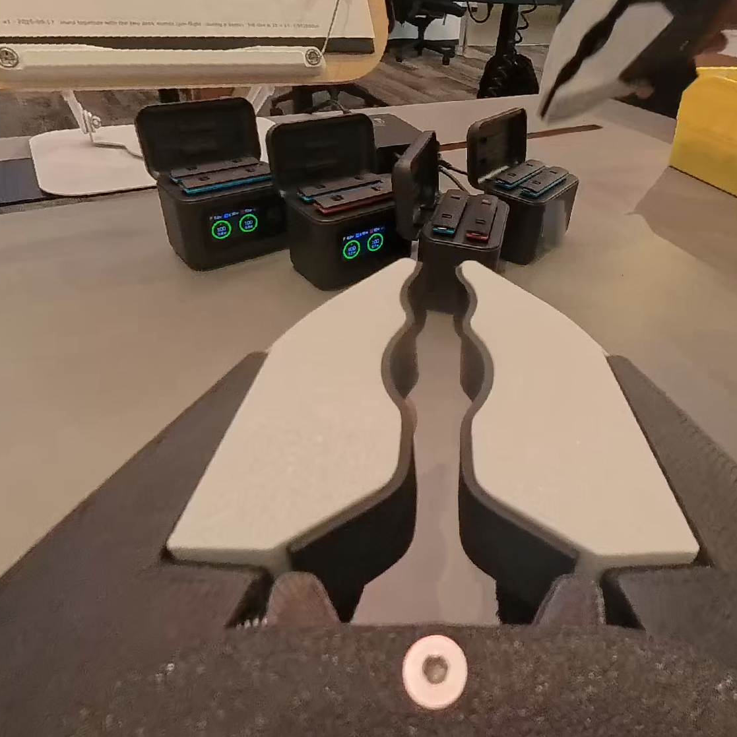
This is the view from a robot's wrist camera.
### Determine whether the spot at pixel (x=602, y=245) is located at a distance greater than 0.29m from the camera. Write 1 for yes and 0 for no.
1

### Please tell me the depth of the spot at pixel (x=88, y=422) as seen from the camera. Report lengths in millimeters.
About 261mm

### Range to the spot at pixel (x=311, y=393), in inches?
About 3.5in

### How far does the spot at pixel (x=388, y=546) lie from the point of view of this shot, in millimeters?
About 76mm

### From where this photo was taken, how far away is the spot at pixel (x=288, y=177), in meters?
About 0.338m

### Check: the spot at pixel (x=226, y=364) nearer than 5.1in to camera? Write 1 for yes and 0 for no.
0

